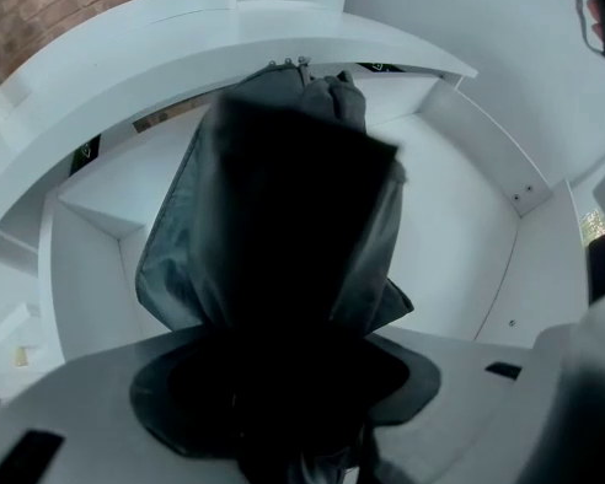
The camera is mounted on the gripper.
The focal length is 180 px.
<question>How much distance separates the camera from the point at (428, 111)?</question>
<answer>About 28.4 cm</answer>
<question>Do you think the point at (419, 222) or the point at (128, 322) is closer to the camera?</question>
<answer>The point at (128, 322)</answer>
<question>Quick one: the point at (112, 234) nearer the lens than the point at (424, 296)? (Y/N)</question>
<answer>Y</answer>
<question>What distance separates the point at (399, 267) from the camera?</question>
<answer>About 19.2 cm</answer>
